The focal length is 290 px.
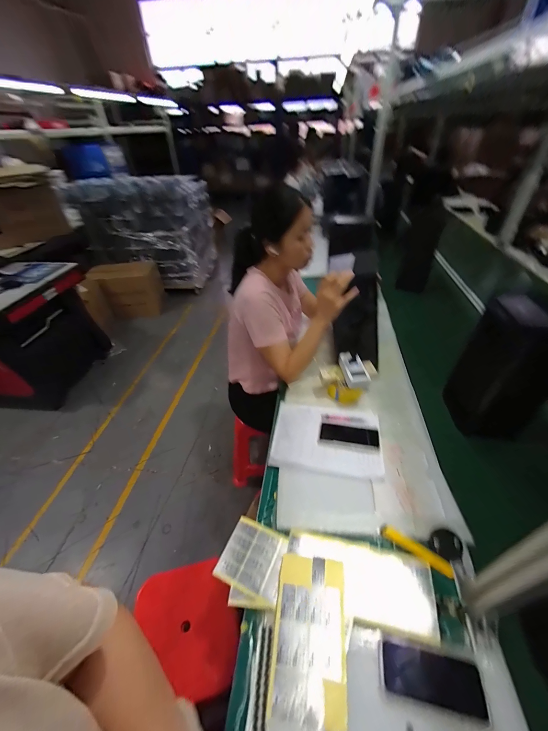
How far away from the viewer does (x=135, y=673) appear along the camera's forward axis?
28.3 cm

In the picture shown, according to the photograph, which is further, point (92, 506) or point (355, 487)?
point (92, 506)

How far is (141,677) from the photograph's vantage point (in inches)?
11.13

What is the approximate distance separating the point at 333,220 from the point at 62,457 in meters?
1.954

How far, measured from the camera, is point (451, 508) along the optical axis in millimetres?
609

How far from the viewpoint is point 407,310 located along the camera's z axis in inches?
59.52

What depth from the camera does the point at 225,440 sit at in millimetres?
1700

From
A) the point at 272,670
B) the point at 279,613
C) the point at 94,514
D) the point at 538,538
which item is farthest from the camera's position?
the point at 94,514

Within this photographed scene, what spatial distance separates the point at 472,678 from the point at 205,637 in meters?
0.581

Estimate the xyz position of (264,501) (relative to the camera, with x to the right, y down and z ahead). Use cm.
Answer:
(-2.2, 32.6, 68.5)

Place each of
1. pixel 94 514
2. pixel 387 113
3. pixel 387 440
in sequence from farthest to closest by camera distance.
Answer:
pixel 387 113
pixel 94 514
pixel 387 440

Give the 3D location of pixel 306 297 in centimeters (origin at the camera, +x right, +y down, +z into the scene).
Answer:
(13.6, -28.1, 118.6)

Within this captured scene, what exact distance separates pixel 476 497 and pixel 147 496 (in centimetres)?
144.1

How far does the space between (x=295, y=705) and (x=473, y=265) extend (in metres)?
1.965

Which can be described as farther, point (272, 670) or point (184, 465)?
point (184, 465)

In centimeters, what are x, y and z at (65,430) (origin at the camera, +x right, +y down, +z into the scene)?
(-133.9, 42.1, 183.8)

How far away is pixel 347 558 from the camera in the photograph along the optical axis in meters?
0.573

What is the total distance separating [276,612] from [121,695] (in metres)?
0.310

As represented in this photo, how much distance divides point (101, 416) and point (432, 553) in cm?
199.3

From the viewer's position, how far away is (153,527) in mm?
1367

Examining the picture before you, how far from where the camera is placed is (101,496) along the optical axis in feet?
4.877

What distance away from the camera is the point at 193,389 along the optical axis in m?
2.043

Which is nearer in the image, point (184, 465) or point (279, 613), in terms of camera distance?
point (279, 613)
